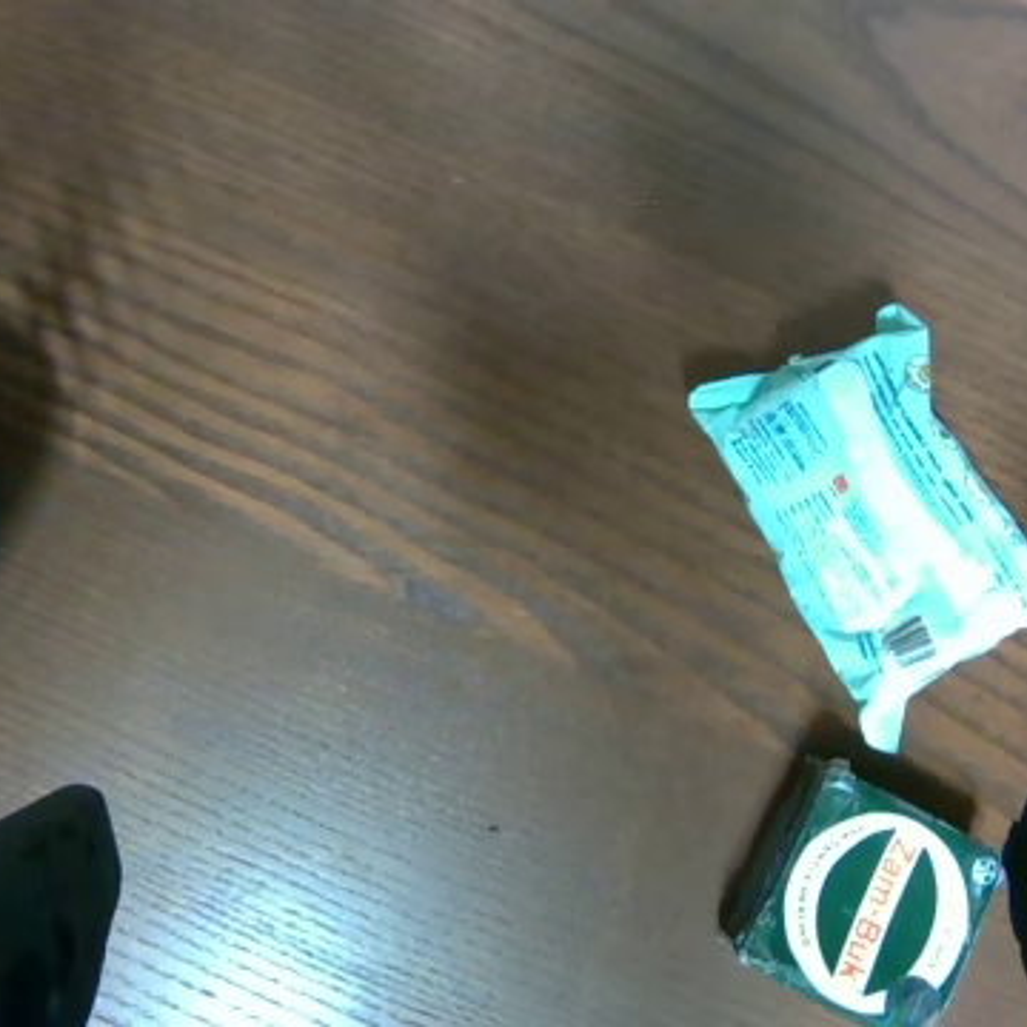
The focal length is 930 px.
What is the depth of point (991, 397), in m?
0.32
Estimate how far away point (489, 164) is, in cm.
31.5
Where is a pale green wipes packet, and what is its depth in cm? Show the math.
Pixel: (920, 580)
Edge pixels: (809, 359), (968, 658)
Span in pixels = √((968 - 809)² + (658 - 359)²) = 339 px
Physical span ≈ 10.0 cm
Distance from the camera = focal length · physical span / span in pixels = 930 · 10.0 / 339 = 27.4 cm
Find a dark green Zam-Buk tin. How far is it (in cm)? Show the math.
Pixel: (854, 914)
Edge pixels: (760, 846), (967, 955)
Span in pixels = √((967 - 760)² + (955 - 846)²) = 234 px
Physical span ≈ 6.6 cm
Distance from the camera = focal length · physical span / span in pixels = 930 · 6.6 / 234 = 26.2 cm
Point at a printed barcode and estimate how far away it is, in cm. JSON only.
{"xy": [905, 640], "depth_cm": 27.3}
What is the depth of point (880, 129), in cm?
33.1
